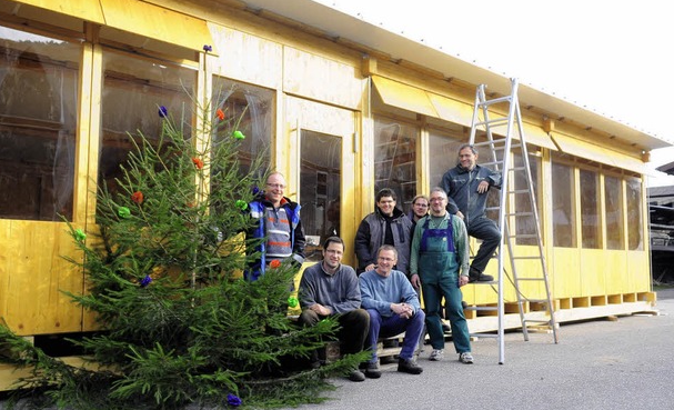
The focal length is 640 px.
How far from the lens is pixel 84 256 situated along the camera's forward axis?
4.93 metres

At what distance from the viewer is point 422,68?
8204mm

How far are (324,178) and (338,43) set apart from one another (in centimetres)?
158

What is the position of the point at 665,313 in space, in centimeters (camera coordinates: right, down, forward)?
(662, 219, 1286)

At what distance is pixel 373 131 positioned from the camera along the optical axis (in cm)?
759

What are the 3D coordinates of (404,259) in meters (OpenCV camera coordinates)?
(0.71, 0.57, 6.72)

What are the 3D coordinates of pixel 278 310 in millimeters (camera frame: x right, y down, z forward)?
(-463, 830, 5015)

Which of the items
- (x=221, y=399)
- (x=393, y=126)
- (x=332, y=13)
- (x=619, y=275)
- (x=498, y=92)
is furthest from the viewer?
(x=619, y=275)

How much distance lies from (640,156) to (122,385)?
1178 centimetres

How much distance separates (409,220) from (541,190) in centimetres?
429

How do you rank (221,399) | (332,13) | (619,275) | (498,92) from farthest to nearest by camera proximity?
(619,275) → (498,92) → (332,13) → (221,399)

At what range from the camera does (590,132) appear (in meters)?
11.6

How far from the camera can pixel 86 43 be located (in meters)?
5.22

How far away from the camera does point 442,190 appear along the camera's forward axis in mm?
6642

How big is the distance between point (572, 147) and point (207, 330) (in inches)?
322

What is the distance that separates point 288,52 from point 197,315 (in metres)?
3.36

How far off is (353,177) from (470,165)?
51.6 inches

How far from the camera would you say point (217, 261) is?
474 centimetres

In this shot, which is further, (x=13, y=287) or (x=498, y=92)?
(x=498, y=92)

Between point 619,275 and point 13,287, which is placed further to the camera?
point 619,275

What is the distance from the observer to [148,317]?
4370 millimetres

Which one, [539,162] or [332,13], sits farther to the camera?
[539,162]

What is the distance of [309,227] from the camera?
22.1 feet
